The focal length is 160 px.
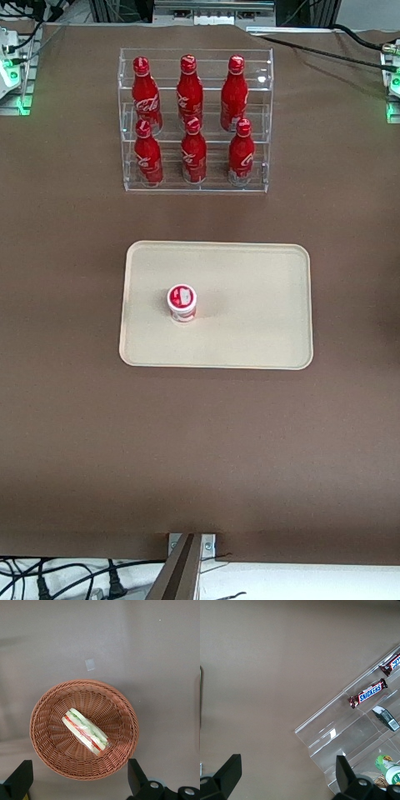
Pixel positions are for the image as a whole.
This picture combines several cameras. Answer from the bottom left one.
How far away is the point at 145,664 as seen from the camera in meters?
0.459

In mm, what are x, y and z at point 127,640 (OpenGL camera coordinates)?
(74, 162, -447)

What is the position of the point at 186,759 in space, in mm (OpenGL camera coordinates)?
(271, -188, -517)

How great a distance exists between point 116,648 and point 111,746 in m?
0.288

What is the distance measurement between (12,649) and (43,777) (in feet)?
1.363

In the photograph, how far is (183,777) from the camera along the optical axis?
0.531 meters

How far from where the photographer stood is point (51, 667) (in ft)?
1.500

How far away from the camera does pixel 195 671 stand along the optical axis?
0.465 meters

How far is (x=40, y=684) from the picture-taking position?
1.529ft

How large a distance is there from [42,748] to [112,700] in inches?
9.57

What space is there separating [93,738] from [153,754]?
23.9 cm

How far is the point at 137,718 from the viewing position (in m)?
0.489

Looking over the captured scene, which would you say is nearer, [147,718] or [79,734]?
[79,734]

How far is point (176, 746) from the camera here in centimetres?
50.8

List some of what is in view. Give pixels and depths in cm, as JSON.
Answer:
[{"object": "reddish-brown woven basket", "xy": [46, 737], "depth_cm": 47.3}, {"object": "sandwich", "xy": [85, 732], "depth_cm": 39.6}]

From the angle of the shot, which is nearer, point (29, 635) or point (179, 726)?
point (29, 635)

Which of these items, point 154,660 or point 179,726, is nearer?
point 154,660

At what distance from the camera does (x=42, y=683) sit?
46.5cm
